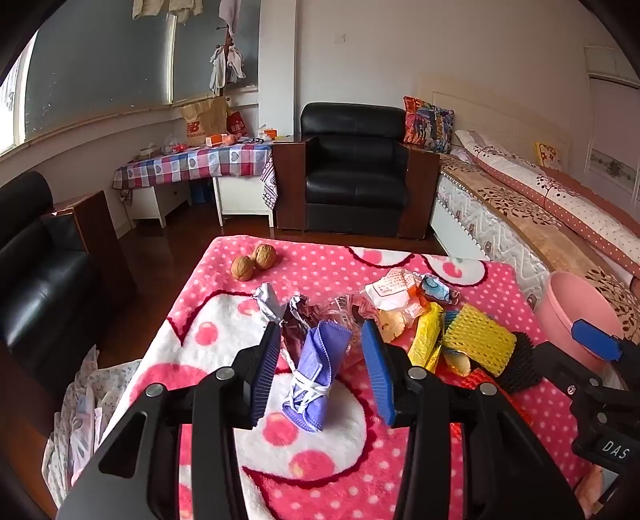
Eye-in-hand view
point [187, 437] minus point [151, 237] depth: -1.313 m.
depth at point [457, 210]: 1.034 m.
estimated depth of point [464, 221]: 0.958 m.
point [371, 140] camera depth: 1.534 m.
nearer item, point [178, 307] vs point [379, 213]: Point [178, 307].
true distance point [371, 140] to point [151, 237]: 1.705 m.
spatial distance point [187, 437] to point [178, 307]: 0.167 m.
